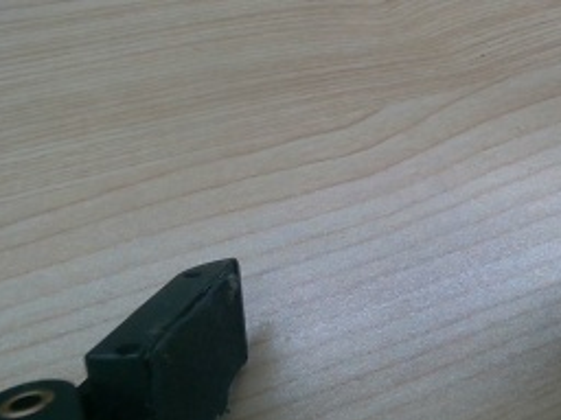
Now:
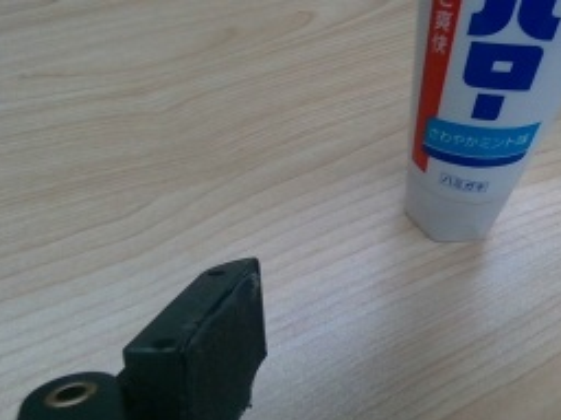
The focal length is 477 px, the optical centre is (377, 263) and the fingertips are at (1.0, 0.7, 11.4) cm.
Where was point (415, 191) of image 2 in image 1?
out of view
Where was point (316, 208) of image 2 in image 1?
out of view
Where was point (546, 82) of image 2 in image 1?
out of view
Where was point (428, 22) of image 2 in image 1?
out of view
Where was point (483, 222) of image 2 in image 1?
out of view
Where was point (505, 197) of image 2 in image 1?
out of view
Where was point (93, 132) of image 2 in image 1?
[297, 23]
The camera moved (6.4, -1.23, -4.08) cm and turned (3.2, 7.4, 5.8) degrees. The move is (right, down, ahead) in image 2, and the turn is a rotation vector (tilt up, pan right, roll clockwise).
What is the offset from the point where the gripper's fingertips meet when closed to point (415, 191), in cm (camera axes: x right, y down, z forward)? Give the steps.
In image 1: out of view, so can't triangulate
Depth by eye ≈ 16.6 cm
Right of the camera = (x - centre x) · depth / focal length = (415 - 377) · 16.6 / 477 = 1.3 cm
Down from the camera = (y - centre y) · depth / focal length = (191 - 263) · 16.6 / 477 = -2.5 cm
From the fingertips = (right, down, depth) - fingertips = (1.3, -2.5, 16.6) - (1.0, 0.7, 11.4) = (0.3, -3.2, 5.2) cm
Would the fingertips close on that exact spot? no
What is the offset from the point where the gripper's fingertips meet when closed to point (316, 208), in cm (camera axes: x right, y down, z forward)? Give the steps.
In image 1: out of view, so can't triangulate
Depth by eye ≈ 18.3 cm
Right of the camera = (x - centre x) · depth / focal length = (316 - 377) · 18.3 / 477 = -2.3 cm
Down from the camera = (y - centre y) · depth / focal length = (208 - 263) · 18.3 / 477 = -2.1 cm
From the fingertips = (right, down, depth) - fingertips = (-2.3, -2.1, 18.3) - (1.0, 0.7, 11.4) = (-3.3, -2.8, 6.9) cm
Would the fingertips close on that exact spot? no
